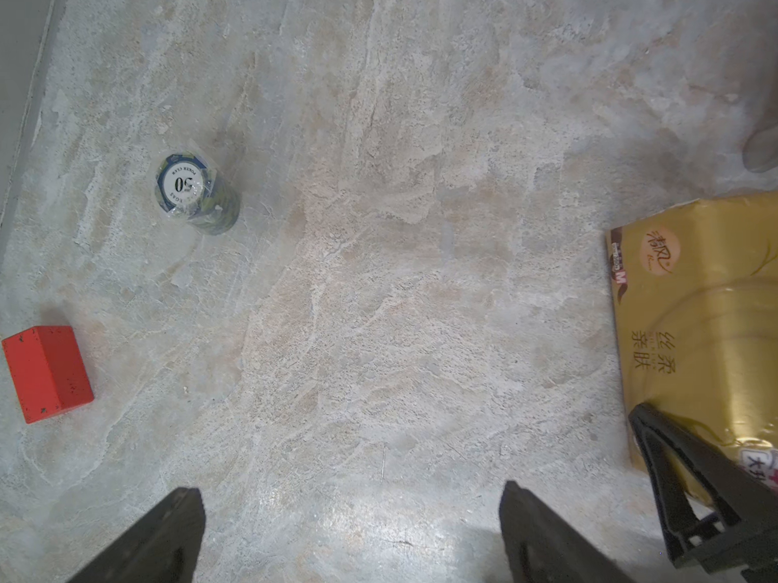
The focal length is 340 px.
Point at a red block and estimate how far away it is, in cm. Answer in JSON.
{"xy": [42, 351], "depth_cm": 23.3}
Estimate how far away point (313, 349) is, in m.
0.251
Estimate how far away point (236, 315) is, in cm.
25.5
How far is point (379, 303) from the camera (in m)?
0.250
